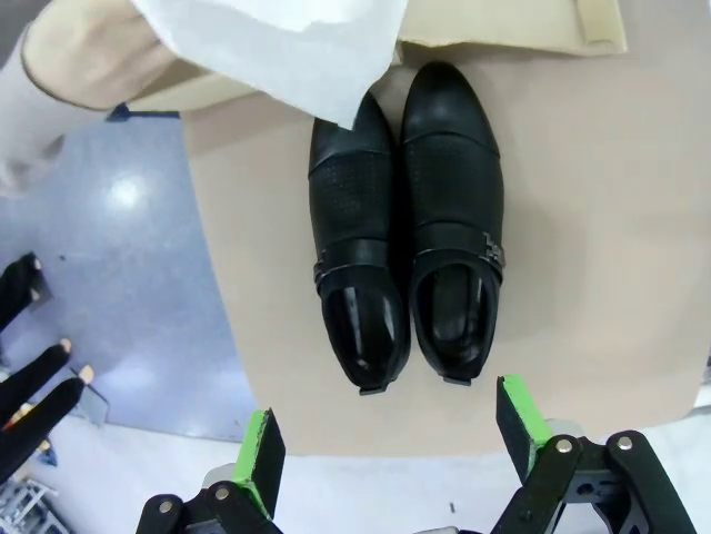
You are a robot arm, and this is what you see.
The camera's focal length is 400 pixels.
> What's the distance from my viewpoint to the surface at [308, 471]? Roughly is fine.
159 centimeters
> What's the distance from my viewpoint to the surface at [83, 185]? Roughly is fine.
139 centimeters
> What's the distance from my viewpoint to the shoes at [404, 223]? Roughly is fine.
33 centimeters
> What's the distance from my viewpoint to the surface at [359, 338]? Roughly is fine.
35 centimeters
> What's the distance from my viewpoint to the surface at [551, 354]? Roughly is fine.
41 centimeters
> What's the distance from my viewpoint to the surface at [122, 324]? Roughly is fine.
161 centimeters
